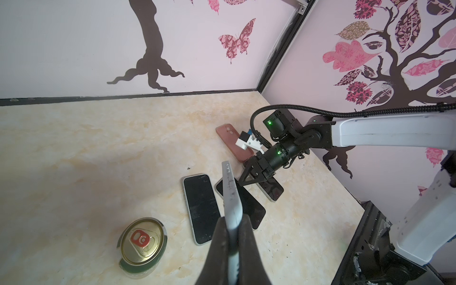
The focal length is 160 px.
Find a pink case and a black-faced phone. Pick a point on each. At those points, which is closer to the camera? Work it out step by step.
Pink case: pixel (225, 131), depth ≈ 59.7 cm
Black-faced phone: pixel (200, 197), depth ≈ 39.7 cm
Comparison: 39.7 < 59.7
Closer to the camera: black-faced phone
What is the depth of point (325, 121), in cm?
36.1
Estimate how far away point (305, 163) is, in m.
0.667
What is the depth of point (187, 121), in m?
0.556
